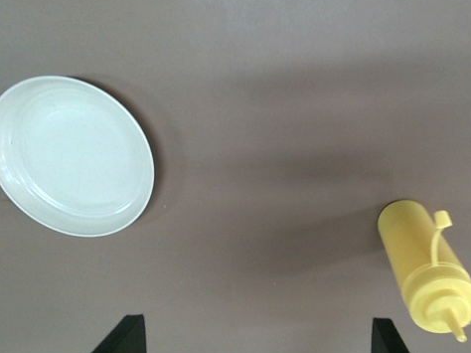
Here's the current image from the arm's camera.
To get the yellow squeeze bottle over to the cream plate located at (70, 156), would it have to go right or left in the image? left
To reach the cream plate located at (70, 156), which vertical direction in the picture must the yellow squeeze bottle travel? up
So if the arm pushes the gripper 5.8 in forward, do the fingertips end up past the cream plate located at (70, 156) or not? no
